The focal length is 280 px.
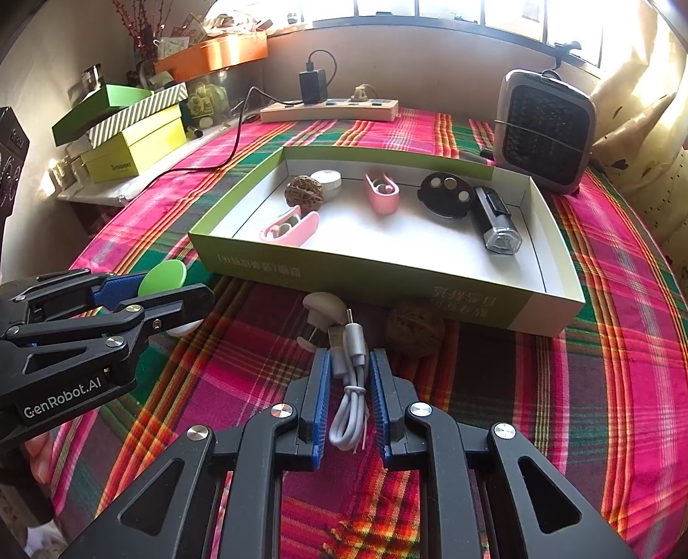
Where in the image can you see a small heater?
(546, 130)

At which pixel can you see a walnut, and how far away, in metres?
(415, 328), 0.122 metres

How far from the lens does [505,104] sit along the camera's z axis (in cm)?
21.7

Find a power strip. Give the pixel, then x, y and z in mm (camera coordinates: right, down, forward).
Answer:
[331,108], at (-22, -295, 412)

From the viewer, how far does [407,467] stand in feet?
0.209

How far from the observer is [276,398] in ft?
0.407

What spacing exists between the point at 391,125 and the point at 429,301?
1.195ft

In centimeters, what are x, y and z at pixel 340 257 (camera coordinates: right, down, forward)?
(-0.2, -1.1, 13.2)

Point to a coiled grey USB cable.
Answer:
(349, 382)

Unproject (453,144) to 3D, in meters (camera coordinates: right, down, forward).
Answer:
(0.151, -0.189, 0.331)

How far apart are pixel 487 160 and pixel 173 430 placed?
39.3 cm

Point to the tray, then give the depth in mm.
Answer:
(349,274), 138 mm

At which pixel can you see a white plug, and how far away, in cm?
[324, 305], 13.3 cm

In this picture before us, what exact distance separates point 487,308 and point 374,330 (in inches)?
2.40

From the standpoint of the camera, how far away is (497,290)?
116 mm

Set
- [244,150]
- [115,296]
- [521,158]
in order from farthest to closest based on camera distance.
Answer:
[244,150] → [521,158] → [115,296]

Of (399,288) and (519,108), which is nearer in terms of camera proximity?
(399,288)

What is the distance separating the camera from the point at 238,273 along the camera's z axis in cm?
17.1

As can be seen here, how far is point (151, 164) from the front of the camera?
1.312ft

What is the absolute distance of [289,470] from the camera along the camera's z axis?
0.063 metres

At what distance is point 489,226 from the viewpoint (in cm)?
17.5

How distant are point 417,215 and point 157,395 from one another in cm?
22.2

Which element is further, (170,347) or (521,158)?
(521,158)
